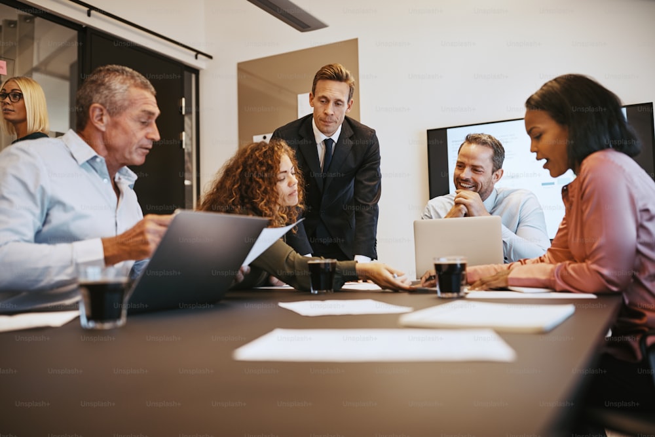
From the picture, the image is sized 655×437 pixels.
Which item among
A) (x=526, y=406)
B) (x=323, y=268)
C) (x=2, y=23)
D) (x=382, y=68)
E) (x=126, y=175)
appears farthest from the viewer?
(x=382, y=68)

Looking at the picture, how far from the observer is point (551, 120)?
1.53m

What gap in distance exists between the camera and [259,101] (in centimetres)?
473

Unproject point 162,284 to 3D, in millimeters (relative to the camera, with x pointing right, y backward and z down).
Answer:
(-341, -1084, 136)

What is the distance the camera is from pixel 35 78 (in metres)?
3.58

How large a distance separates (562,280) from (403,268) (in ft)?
8.67

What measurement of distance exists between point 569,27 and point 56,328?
12.1 ft

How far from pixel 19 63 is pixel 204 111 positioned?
5.79ft

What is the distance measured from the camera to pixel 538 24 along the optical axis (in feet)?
11.9

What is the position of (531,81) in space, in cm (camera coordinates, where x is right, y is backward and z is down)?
(142, -364, -95)

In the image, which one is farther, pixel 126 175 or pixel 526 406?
pixel 126 175

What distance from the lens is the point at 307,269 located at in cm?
163

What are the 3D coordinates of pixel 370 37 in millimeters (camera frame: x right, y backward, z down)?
(345, -4207, -1458)

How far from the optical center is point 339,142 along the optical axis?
3047mm

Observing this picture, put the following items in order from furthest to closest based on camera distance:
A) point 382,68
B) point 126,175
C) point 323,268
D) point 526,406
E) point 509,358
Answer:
point 382,68 > point 126,175 > point 323,268 > point 509,358 > point 526,406

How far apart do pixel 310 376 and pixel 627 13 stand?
3777 millimetres

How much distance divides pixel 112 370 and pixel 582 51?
3735 mm

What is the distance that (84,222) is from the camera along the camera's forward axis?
1478mm

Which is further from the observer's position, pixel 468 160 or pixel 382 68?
pixel 382 68

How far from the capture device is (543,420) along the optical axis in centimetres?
40

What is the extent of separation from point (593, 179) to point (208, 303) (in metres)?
1.01

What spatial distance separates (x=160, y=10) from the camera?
179 inches

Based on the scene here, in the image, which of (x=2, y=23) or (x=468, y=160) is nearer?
(x=468, y=160)
